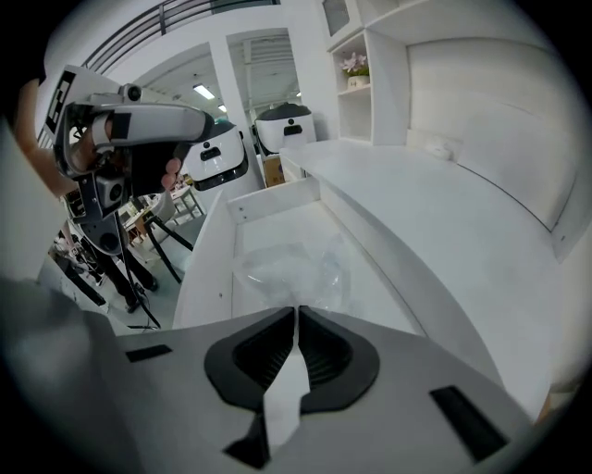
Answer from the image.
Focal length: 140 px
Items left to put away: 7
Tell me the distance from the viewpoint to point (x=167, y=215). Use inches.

Close to 36.9 inches.

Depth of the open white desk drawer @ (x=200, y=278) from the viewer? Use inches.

It's about 6.8 inches away.

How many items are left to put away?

There are 7 items left to put away.

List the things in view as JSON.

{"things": ["white desk", "open drawer", "clear plastic", "gripper", "hand holding a device", "shelves", "potted flowers", "black-and-white machines", "tripod", "railing", "ceiling lights"]}

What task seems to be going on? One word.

Tidying

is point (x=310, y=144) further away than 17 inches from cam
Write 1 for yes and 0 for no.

1

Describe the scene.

A gripper points toward an open white drawer with some clear plastic inside, beside a white desk with shelves. On the left, a hand holds another grey and black device. Behind are black-and-white machines, a tripod and a bright room.

